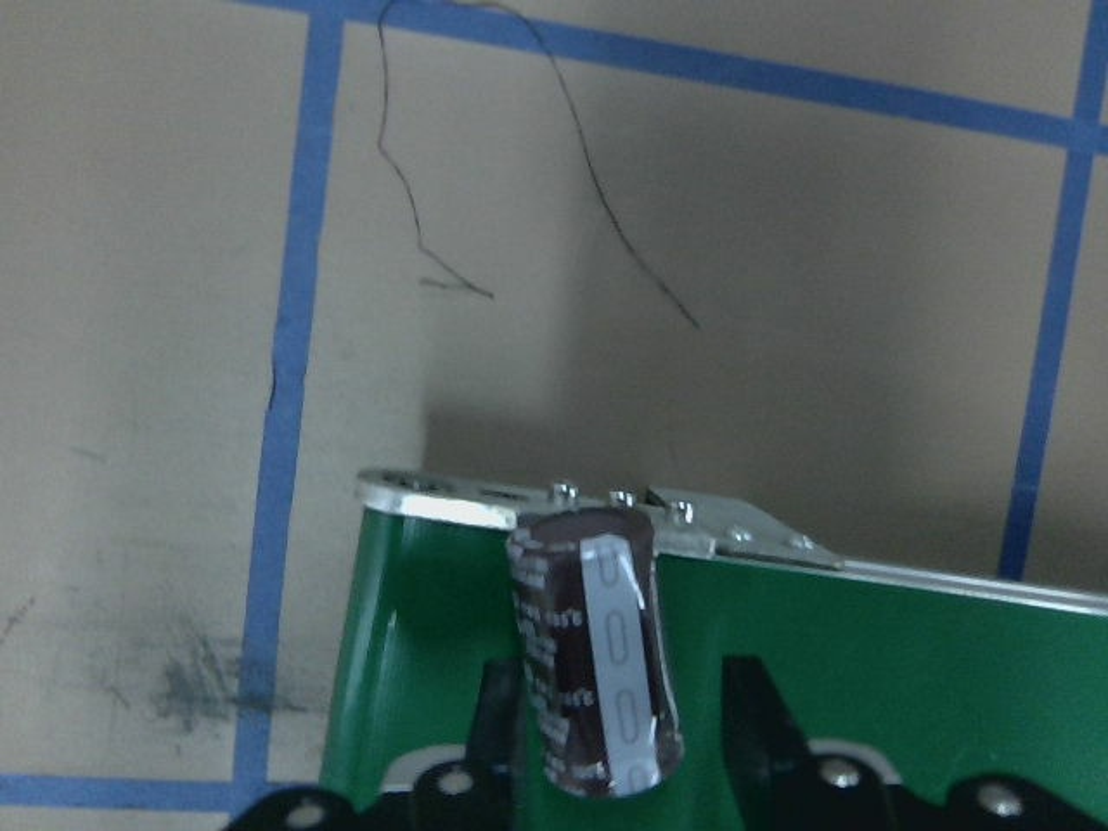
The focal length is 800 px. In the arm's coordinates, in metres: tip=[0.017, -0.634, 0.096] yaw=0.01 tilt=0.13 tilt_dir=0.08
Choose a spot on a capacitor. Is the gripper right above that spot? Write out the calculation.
Capacitor: at (582, 563)
Spot straight below the gripper: (620, 705)
Error right in the image ≈ -0.007 m
Error up in the image ≈ 0.029 m
Image right, in the arm's axes = (cos(yaw), sin(yaw)) = (cos(0.01), sin(0.01)) = (1.000, 0.010)
Image up, in the arm's axes = (-sin(yaw), cos(yaw)) = (-0.010, 1.000)
Move = error right × image right + error up × image up = -0.007 × (1.000, 0.010) + 0.029 × (-0.010, 1.000) = (-0.007, 0.029) m
Goal = tip + move = (0.017, -0.634) + (-0.007, 0.029) = (0.010, -0.605) m
Length of the move = √((-0.007)² + 0.029²) = 0.030 m
Lined up (within 0.02 m)? 0.030 ≥ 0.02, so no
